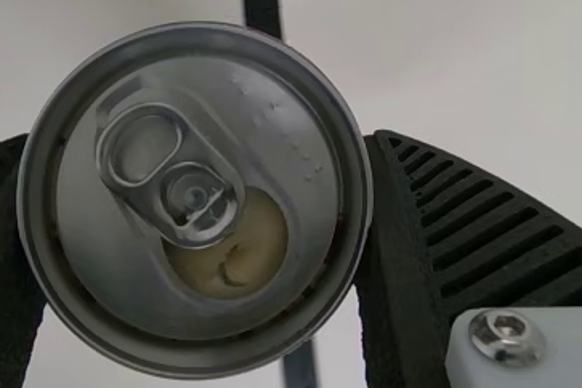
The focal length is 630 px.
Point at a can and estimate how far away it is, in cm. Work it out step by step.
Position in the image: (194, 173)
Opposite edges: (194, 23), (194, 377)
Size in the image = 377 - 23 = 354 px
True size: about 5.3 cm
Depth = focal length * true size / size in the image = 630 * 5.3 / 354 = 9.4 cm
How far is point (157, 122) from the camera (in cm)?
9.6
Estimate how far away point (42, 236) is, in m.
0.095
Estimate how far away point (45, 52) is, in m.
0.327
